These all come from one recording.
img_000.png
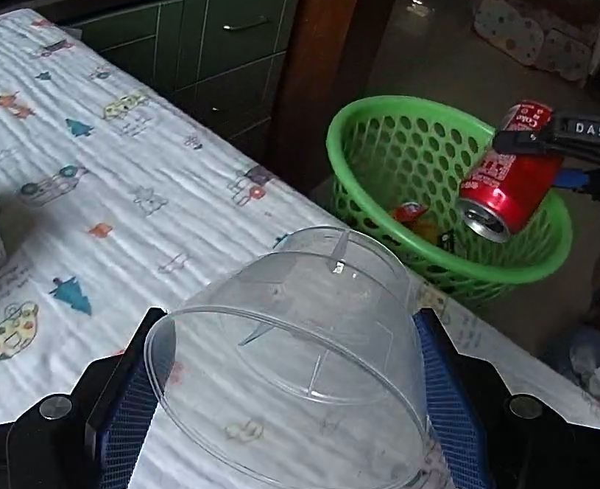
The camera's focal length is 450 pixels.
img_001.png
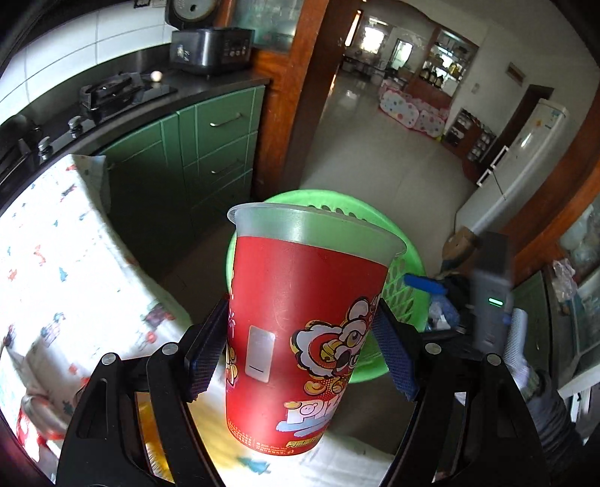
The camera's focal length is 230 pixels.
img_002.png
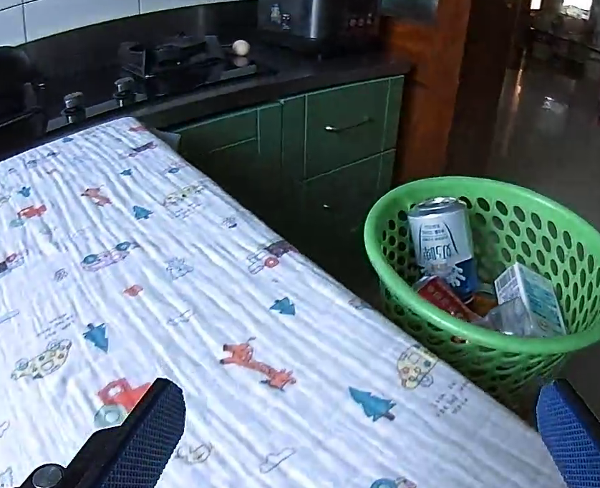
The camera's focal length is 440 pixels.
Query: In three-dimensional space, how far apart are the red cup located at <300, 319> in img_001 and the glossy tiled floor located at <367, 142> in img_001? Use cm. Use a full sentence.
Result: The real-world distance between the red cup located at <300, 319> in img_001 and the glossy tiled floor located at <367, 142> in img_001 is approximately 255.1 cm.
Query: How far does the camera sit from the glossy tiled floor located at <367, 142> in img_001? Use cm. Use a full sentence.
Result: Measured from the camera, the glossy tiled floor located at <367, 142> in img_001 is 226.5 cm away.
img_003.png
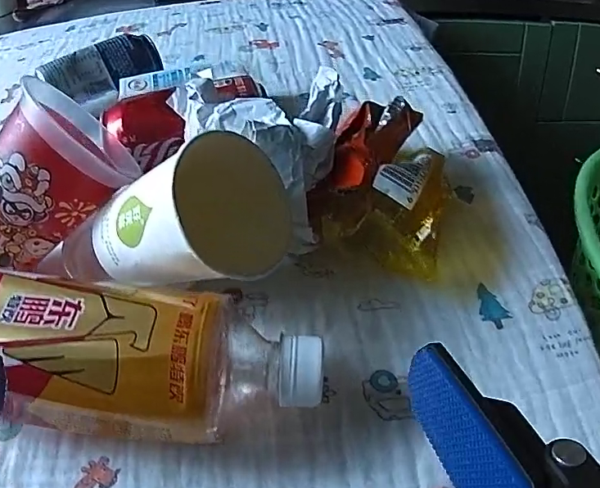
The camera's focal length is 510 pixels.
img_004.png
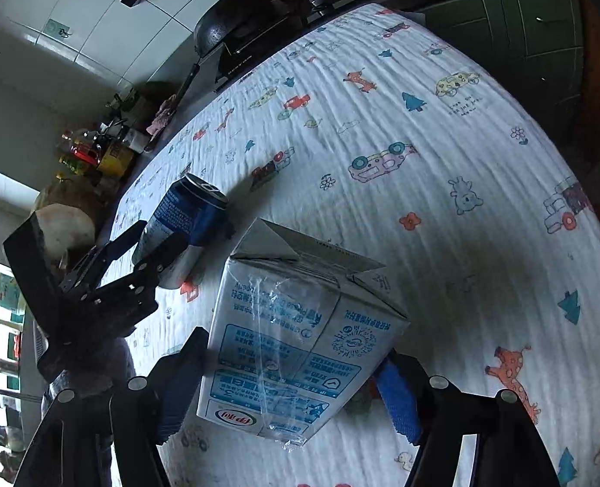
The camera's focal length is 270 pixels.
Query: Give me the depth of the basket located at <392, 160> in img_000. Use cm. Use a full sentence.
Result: The basket located at <392, 160> in img_000 lies at roughly 55.4 cm from the camera.
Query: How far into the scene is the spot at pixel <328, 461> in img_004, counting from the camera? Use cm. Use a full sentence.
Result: Judging by eye, the spot at pixel <328, 461> in img_004 is 12.7 cm from the camera.
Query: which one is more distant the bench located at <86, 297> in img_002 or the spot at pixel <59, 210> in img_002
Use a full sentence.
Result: Between the bench located at <86, 297> in img_002 and the spot at pixel <59, 210> in img_002, the one lying at greater depth is the spot at pixel <59, 210> in img_002.
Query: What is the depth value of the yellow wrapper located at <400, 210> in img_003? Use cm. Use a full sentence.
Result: Judging by eye, the yellow wrapper located at <400, 210> in img_003 is 25.3 cm from the camera.
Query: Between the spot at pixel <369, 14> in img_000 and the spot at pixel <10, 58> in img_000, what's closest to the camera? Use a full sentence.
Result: Looking at the spot at pixel <369, 14> in img_000 and the spot at pixel <10, 58> in img_000, the camera sits closer to the spot at pixel <10, 58> in img_000.
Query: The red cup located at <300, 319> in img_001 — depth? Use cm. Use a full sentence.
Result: Measured from the camera, the red cup located at <300, 319> in img_001 is 7.6 cm away.
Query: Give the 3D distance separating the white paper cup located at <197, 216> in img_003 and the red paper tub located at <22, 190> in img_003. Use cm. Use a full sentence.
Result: A string stretched from the white paper cup located at <197, 216> in img_003 to the red paper tub located at <22, 190> in img_003 would measure 10.4 cm.
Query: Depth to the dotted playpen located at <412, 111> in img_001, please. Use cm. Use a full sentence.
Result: The depth of the dotted playpen located at <412, 111> in img_001 is 283.1 cm.
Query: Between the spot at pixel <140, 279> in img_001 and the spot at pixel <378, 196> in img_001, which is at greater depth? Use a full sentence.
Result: Comparing the spot at pixel <140, 279> in img_001 with the spot at pixel <378, 196> in img_001, the object at greater depth is the spot at pixel <378, 196> in img_001.
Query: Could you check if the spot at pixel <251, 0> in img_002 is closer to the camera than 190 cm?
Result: yep
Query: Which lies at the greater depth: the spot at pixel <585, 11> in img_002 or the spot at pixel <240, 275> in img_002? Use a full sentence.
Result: Between the spot at pixel <585, 11> in img_002 and the spot at pixel <240, 275> in img_002, the one lying at greater depth is the spot at pixel <585, 11> in img_002.
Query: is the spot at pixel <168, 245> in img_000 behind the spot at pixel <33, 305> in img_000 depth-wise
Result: yep
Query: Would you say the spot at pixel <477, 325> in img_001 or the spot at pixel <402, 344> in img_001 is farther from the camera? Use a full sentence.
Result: Given the spot at pixel <477, 325> in img_001 and the spot at pixel <402, 344> in img_001, the farther one from the lens is the spot at pixel <477, 325> in img_001.
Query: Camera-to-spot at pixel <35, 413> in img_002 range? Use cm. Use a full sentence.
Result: The distance between the lens and the spot at pixel <35, 413> in img_002 is 22.9 cm.
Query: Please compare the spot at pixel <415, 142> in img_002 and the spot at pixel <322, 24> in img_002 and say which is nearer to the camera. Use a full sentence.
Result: Between the spot at pixel <415, 142> in img_002 and the spot at pixel <322, 24> in img_002, the one that comes first in depth is the spot at pixel <322, 24> in img_002.
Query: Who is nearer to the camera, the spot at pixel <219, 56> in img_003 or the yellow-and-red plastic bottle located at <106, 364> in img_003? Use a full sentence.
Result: Of the spot at pixel <219, 56> in img_003 and the yellow-and-red plastic bottle located at <106, 364> in img_003, the one in front from the camera's view is the yellow-and-red plastic bottle located at <106, 364> in img_003.
